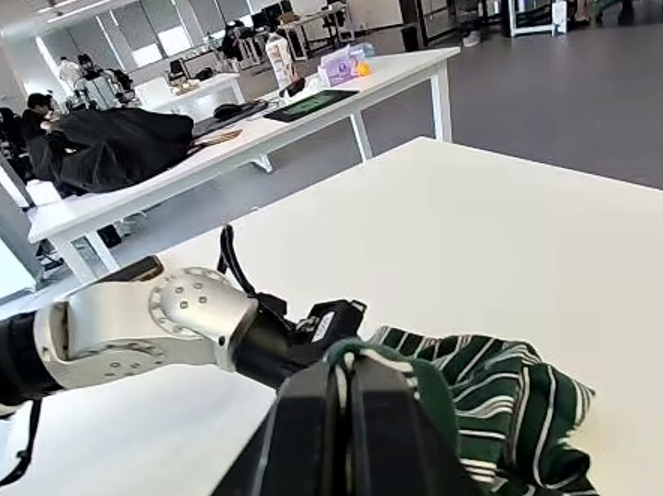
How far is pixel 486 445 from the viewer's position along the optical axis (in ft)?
0.854

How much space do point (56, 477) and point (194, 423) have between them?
12.8cm

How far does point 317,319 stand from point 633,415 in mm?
220

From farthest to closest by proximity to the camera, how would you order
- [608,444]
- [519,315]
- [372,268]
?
[372,268], [519,315], [608,444]

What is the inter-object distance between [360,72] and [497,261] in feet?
3.350

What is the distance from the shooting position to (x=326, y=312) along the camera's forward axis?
1.121 ft

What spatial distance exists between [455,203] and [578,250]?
0.641ft

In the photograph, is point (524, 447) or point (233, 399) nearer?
point (524, 447)

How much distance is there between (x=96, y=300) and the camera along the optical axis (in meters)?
0.306

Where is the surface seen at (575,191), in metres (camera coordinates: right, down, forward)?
(0.276, -0.064, 0.514)

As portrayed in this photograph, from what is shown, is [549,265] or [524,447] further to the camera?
[549,265]

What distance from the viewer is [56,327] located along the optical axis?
30.5cm

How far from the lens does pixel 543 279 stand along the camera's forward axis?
401mm

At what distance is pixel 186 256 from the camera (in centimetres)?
73.9

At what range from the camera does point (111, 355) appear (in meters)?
0.302

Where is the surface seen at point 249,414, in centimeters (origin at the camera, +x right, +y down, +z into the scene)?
(-6.9, 13.9, 36.9)

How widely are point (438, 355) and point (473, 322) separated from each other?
0.048 meters

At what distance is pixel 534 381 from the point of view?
28.3 cm

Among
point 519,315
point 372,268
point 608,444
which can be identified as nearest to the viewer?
point 608,444

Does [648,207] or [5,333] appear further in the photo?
[648,207]

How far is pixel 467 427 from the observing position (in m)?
0.274

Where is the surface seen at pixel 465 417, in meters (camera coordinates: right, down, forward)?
(0.088, 0.111, 0.282)

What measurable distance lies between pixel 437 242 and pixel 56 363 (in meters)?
0.383
